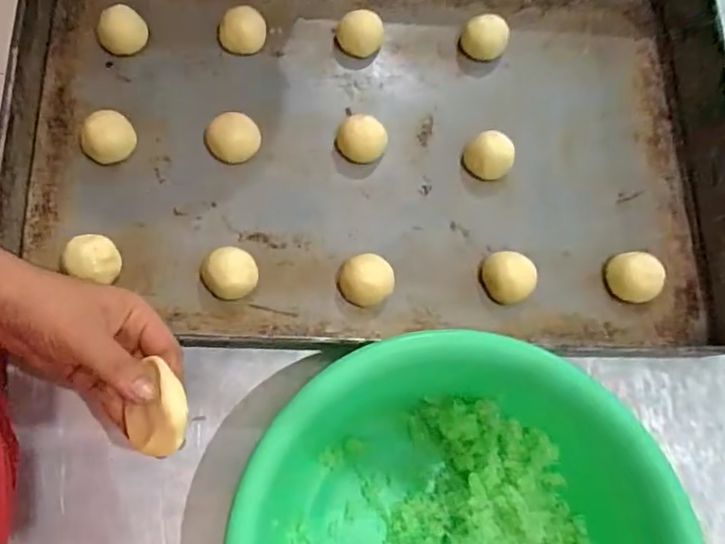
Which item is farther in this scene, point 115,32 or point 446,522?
point 115,32

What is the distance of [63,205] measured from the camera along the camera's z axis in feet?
1.668

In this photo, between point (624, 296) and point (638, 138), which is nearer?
point (624, 296)

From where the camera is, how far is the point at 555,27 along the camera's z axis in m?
0.648

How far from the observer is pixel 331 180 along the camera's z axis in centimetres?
56.4

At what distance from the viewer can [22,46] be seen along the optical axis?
0.486 meters

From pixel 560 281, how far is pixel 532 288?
41mm

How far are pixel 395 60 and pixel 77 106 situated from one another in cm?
32.4

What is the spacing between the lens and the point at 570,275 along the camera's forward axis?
1.909ft

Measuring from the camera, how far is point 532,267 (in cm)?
54.9

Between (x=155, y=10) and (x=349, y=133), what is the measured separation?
0.839 feet

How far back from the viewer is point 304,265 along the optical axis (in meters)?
0.537

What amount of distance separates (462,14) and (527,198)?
21.2 centimetres

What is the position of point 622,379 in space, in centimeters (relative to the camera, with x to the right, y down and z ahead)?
(23.2, 9.9, 56.0)

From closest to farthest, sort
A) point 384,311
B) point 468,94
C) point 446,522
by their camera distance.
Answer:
1. point 446,522
2. point 384,311
3. point 468,94

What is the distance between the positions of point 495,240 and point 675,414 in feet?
0.722

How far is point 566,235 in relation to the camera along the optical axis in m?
0.598

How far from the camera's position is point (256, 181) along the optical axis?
549 mm

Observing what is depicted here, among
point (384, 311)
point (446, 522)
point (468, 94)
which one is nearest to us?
point (446, 522)

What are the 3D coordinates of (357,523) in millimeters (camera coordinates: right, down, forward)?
(-5, 209, 477)

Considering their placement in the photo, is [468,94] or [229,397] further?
[468,94]

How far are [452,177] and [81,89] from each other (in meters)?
0.373

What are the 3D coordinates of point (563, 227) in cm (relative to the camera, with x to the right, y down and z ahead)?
(19.2, -4.2, 59.9)
